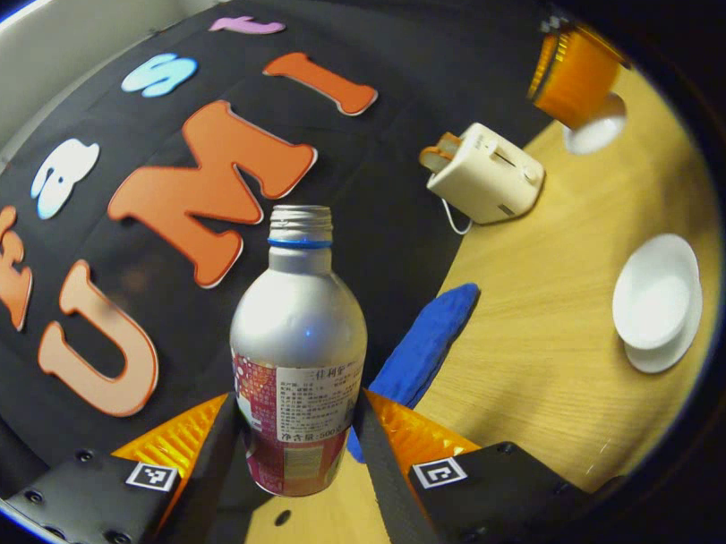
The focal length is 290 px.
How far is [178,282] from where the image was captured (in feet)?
1.383

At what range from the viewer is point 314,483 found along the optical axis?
0.117 metres

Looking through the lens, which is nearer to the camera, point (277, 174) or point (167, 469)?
point (167, 469)

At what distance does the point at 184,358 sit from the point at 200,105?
63.2cm

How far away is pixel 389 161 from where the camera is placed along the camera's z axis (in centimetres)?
55.4

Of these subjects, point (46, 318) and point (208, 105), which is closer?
point (46, 318)

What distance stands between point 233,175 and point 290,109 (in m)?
0.204

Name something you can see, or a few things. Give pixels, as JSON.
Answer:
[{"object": "uncovered white teacup", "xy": [653, 297]}, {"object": "lid", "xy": [597, 131]}, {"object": "silver water bottle", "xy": [297, 322]}]

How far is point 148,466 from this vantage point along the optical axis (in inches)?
1.95

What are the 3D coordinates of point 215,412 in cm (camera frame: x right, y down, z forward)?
(-6.2, 7.3, 10.2)

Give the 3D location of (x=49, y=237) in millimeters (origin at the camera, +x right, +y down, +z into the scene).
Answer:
(-634, -91, 319)

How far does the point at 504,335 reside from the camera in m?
0.347

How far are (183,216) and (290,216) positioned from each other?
1.511ft

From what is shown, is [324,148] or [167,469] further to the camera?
[324,148]

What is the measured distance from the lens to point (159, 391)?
0.365m

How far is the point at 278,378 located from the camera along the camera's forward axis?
0.325 ft

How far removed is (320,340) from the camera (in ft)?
0.333

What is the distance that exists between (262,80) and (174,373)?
72.2 centimetres
